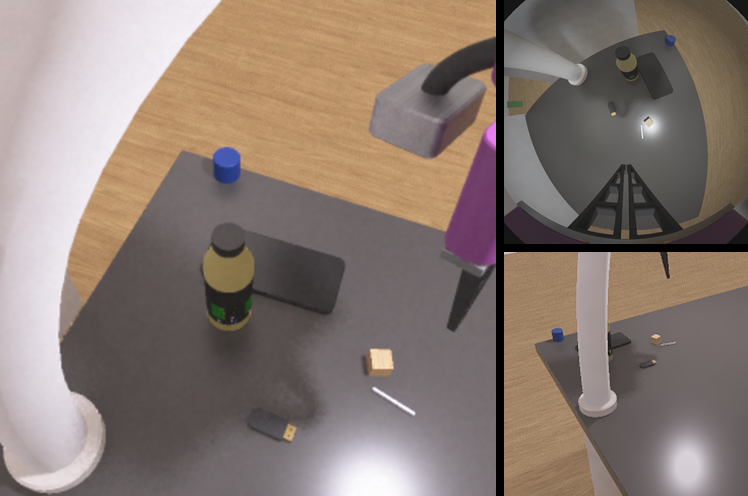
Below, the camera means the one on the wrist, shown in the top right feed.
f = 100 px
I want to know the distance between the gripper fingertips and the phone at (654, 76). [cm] Roughly 27.6 centimeters.
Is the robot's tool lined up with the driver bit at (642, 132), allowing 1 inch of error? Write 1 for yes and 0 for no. 0
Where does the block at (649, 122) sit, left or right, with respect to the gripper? Should be right.
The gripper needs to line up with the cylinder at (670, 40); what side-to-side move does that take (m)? Looks like 0.148 meters right.
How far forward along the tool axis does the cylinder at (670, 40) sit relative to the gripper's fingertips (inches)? 4.1 inches.
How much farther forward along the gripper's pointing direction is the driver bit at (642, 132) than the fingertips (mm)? Estimated 197 millimeters.
